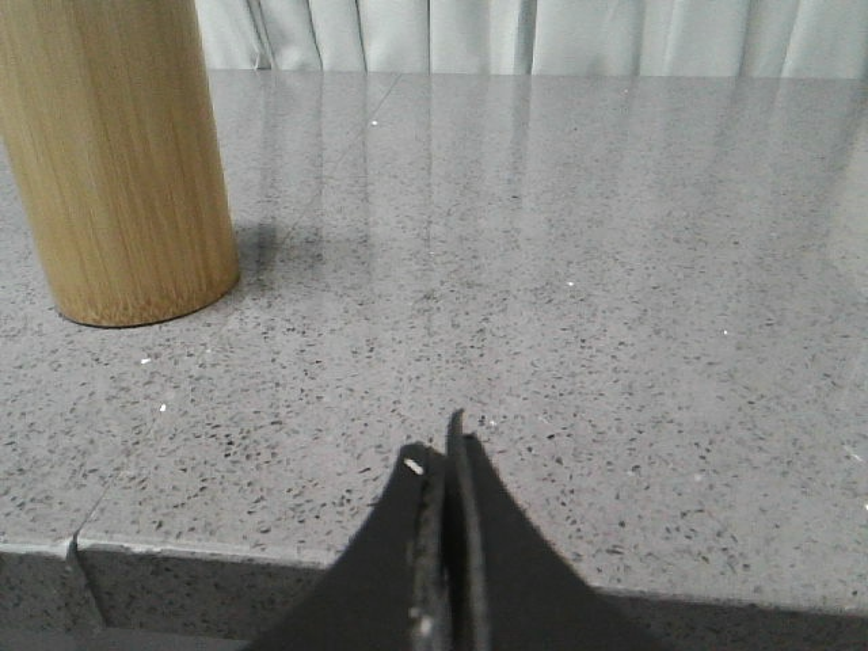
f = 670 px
In the tool frame, what's the up-or-down component of the offset to the bamboo holder seen at (115, 155) from the tool axis?

up 3.7 centimetres

Tell me the along-axis distance from the gripper's tips to the bamboo holder seen at (115, 155).

15.4 centimetres

How far to the side of the end effector does the bamboo holder seen at (115, 155) lie?

left 12.0 centimetres

